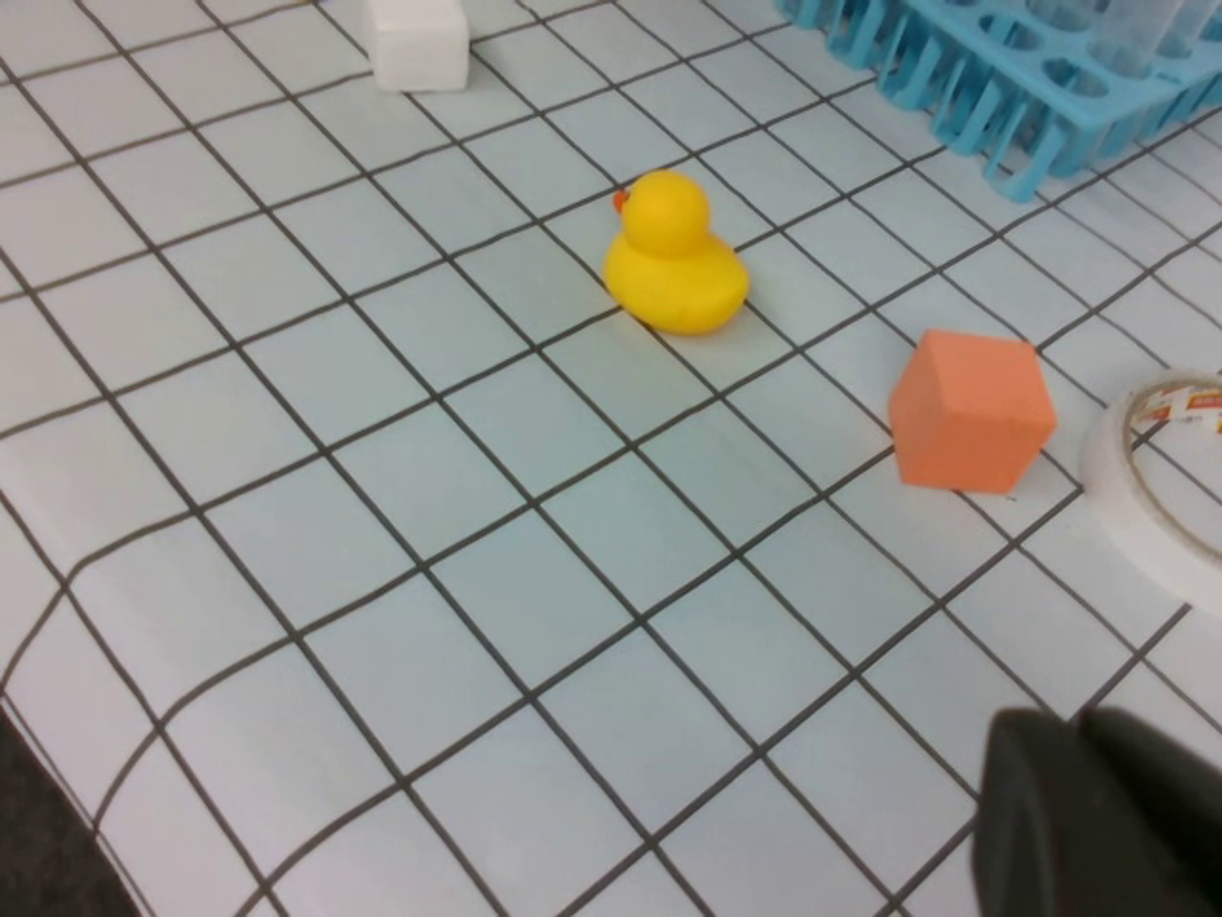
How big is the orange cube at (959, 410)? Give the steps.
Actual size ≈ 5.4 cm
Edges: (890, 403), (1055, 421)
Size in the image = √((1055 − 890)² + (421 − 403)²) = 166 px
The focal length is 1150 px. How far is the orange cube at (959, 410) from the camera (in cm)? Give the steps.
Depth = focal length × actual size ÷ size in the image = 1150 × 5.4 ÷ 166 = 37.4 cm
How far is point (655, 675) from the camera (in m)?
0.320
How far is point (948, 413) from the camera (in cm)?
35.5
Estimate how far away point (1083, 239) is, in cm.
48.7
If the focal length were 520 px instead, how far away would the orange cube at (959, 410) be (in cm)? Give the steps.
Depth = focal length × actual size ÷ size in the image = 520 × 5.4 ÷ 166 = 16.9 cm
